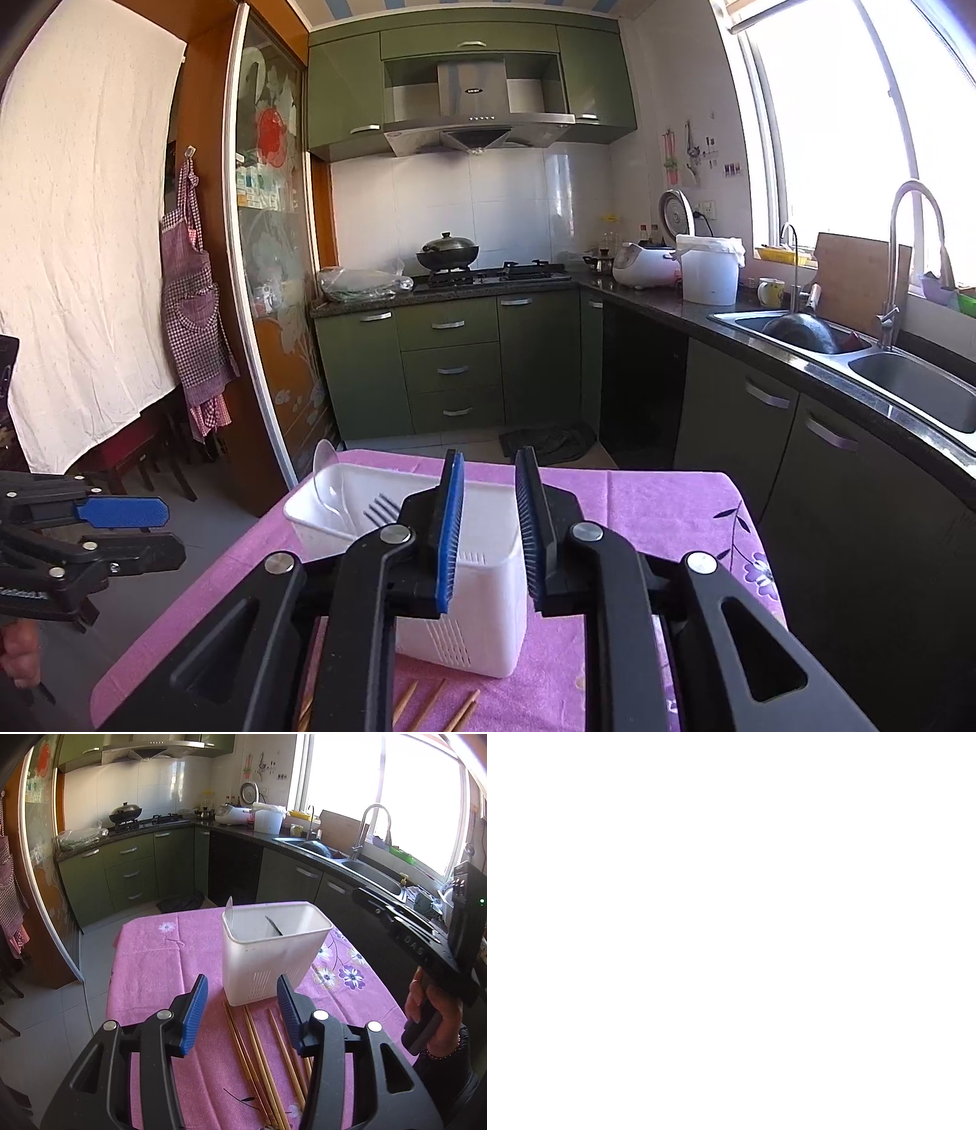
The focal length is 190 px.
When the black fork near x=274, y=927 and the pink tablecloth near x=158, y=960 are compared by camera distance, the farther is the pink tablecloth.
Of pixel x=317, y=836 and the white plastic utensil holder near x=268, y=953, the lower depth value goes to the white plastic utensil holder near x=268, y=953.
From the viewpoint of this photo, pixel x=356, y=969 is 38.8 centimetres away.
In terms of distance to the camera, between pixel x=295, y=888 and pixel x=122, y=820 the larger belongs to pixel x=122, y=820.
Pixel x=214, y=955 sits 38.8 centimetres from the camera.
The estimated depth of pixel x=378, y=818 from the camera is 86.1 centimetres.
